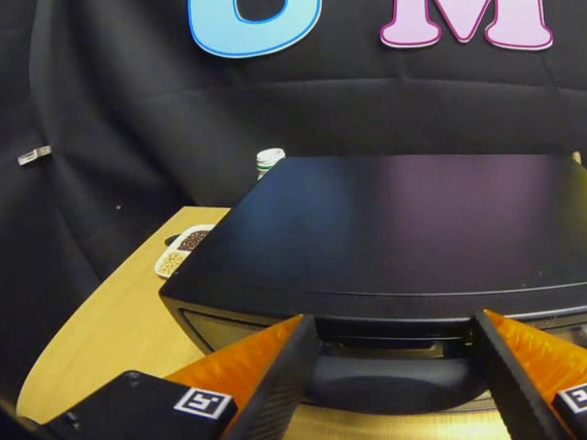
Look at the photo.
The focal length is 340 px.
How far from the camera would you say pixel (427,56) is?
approx. 53.3 centimetres
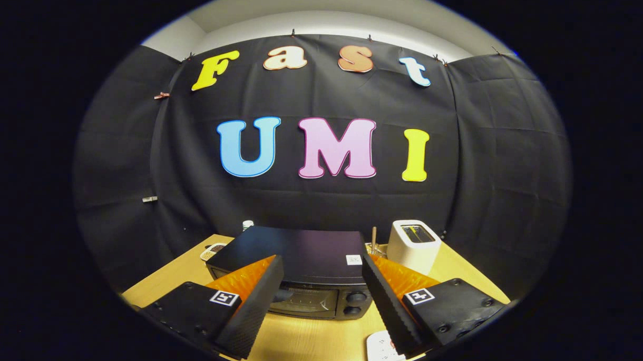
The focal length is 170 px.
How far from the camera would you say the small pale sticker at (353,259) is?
approx. 29.6 centimetres
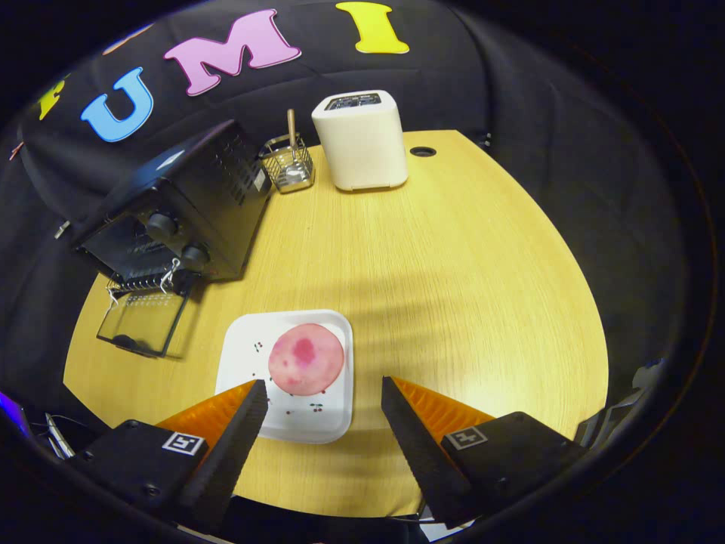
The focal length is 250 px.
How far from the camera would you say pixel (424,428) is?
approx. 8.3 centimetres
